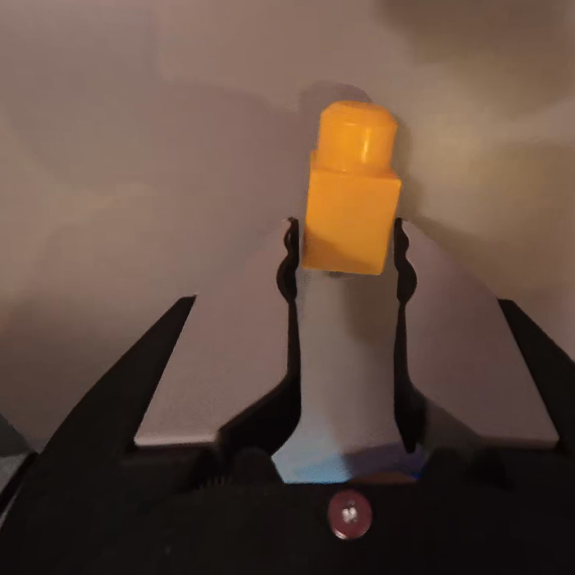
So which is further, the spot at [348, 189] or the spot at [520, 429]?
the spot at [348, 189]

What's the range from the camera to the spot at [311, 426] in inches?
9.7 in

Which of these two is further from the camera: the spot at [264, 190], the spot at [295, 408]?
the spot at [264, 190]

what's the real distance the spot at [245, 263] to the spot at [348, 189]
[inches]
1.7 in

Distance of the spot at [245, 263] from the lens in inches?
4.3 in

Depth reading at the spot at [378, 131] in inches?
4.4 in

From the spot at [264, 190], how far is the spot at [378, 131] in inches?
2.4 in

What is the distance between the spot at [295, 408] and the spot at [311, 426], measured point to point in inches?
6.9 in

